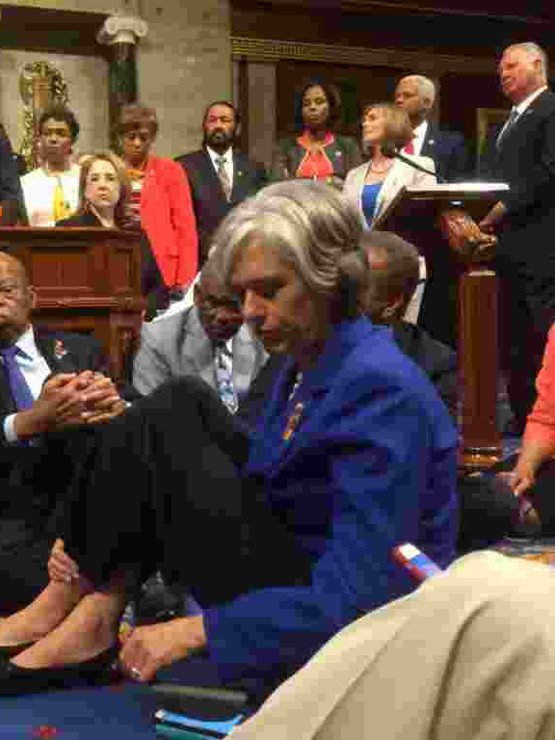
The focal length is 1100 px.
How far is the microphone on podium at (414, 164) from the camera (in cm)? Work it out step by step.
Endpoints: (383, 149), (436, 173)
Real size: about 19.0 cm
Apparent size = sqrt((436 - 383)^2 + (173 - 149)^2) = 58 px
Depth = focal length * real size / apparent size = 1100 * 19.0 / 58 = 360.3 cm
